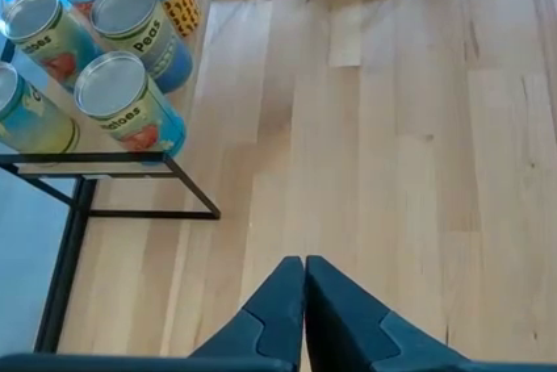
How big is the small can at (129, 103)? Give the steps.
Real size ≈ 11.4 cm
Opposite edges: (90, 64), (177, 152)
Size in the image = √((177 - 90)² + (152 - 64)²) = 124 px
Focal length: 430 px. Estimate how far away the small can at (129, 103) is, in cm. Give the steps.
Depth = focal length × real size / size in the image = 430 × 11.4 / 124 = 39.5 cm
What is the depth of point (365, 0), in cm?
65.2
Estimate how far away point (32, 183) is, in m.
0.506
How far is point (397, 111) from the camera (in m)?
0.573
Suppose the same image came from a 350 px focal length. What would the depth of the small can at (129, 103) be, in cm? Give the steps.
Depth = focal length × real size / size in the image = 350 × 11.4 / 124 = 32.2 cm
